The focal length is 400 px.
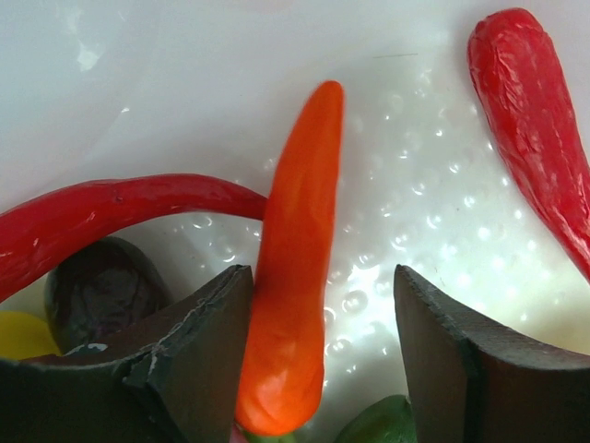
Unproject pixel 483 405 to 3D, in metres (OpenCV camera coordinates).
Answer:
(0.030, 0.029, 0.061)

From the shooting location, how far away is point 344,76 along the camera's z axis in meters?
0.163

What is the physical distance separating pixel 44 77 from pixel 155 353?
136 mm

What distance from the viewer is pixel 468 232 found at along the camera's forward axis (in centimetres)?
18.0

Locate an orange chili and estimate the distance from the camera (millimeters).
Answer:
(294, 268), 141 millimeters

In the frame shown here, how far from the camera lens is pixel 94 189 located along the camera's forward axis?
0.477 ft

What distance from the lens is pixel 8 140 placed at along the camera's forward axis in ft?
0.536

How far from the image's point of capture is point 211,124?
0.165m

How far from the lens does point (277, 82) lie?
162 millimetres

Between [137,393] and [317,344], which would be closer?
[137,393]

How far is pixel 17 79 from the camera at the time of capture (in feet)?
0.517

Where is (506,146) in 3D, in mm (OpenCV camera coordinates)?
(84, -30, 153)

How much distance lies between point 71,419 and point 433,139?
159 mm

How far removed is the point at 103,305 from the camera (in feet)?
0.493

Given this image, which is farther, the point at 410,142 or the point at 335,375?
the point at 335,375

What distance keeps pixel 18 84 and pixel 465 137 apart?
0.180 metres
